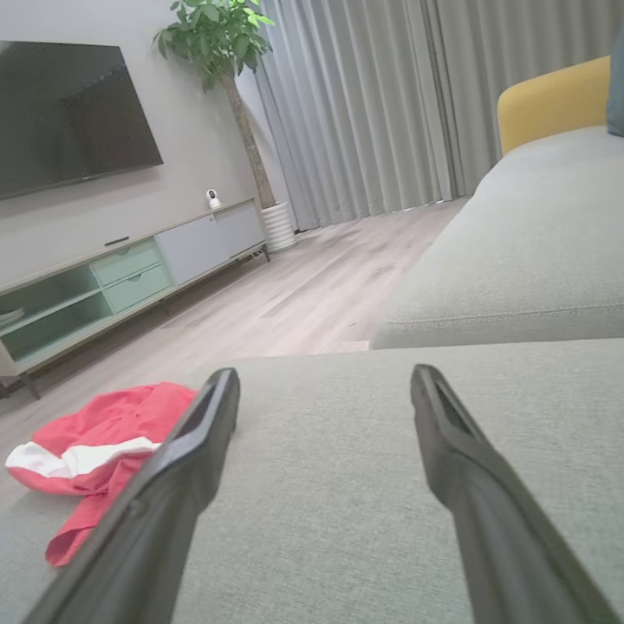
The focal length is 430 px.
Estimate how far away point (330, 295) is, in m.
2.029
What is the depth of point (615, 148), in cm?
138.4
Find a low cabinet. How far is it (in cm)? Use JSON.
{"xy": [111, 287], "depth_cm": 218.3}
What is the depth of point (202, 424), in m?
0.088
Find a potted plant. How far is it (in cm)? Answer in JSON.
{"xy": [215, 35], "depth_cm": 291.0}
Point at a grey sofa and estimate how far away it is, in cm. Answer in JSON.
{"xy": [588, 250], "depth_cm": 59.2}
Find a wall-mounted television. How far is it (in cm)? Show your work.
Position in the image: (25, 113)
Edge pixels: (12, 42), (45, 190)
Span in the image = √((45 − 12)² + (190 − 42)²) = 152 px
Physical span ≈ 72.6 cm
Depth = focal length × physical span / span in the image = 430 × 72.6 / 152 = 205.4 cm
